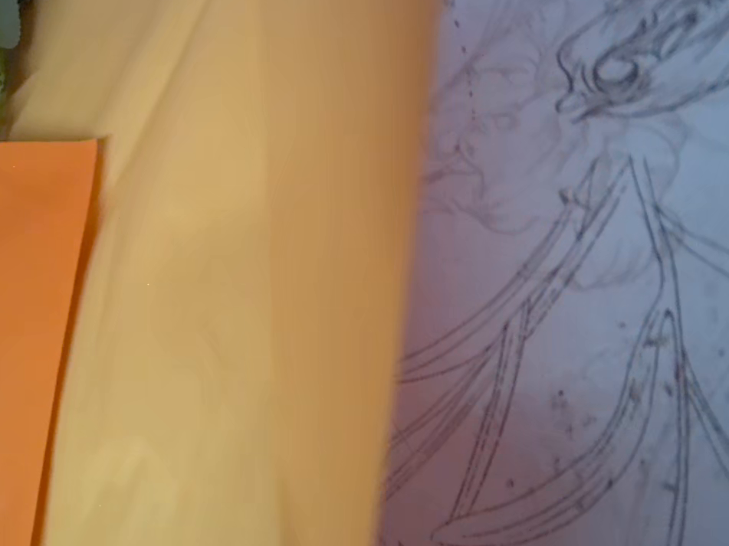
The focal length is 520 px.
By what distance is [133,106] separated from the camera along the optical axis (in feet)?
0.79

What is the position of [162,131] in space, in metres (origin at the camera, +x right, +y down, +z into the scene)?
(-0.092, -0.060, 0.227)

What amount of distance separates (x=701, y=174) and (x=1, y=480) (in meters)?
0.26

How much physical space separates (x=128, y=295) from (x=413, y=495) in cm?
13.6

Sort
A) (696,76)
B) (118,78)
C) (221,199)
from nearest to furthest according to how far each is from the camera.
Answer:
(696,76) < (221,199) < (118,78)

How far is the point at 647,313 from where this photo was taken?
142 millimetres

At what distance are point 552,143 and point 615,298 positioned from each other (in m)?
0.05

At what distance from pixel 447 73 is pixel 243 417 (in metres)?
0.13

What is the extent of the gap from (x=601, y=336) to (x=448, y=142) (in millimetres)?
72

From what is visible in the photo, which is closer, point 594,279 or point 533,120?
point 594,279

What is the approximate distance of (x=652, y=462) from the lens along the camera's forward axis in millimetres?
131

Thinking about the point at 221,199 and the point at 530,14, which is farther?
the point at 221,199

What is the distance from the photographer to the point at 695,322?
138 millimetres

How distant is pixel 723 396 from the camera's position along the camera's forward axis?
0.430 ft

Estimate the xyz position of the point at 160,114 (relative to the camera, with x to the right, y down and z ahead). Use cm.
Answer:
(-9.5, -6.8, 23.1)

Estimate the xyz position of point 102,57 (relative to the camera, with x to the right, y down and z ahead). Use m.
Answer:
(-0.138, -0.106, 0.261)

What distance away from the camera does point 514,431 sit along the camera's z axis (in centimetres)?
14.2

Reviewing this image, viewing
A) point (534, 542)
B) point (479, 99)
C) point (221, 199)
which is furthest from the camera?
point (221, 199)

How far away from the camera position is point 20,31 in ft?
0.92

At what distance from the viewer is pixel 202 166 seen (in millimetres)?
211

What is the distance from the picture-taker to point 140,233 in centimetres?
21.2

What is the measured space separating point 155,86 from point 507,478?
0.21m
